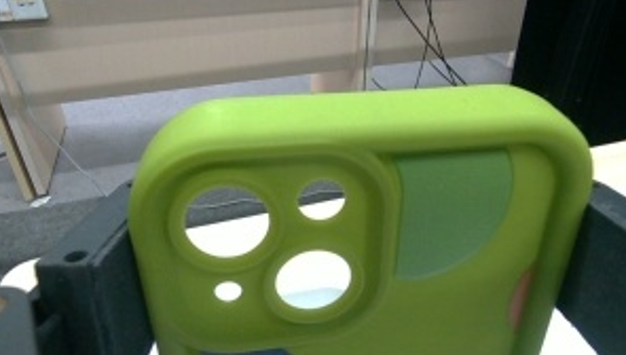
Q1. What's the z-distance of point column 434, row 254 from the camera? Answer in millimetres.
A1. Maybe 80 millimetres.

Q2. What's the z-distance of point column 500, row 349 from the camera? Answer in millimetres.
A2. Maybe 92 millimetres.

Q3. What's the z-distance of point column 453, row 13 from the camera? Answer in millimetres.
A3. Maybe 1667 millimetres.

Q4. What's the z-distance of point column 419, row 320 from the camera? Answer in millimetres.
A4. Maybe 85 millimetres.

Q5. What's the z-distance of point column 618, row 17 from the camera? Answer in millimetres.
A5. Maybe 1208 millimetres.

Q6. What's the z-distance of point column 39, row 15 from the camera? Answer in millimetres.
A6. Maybe 1275 millimetres.

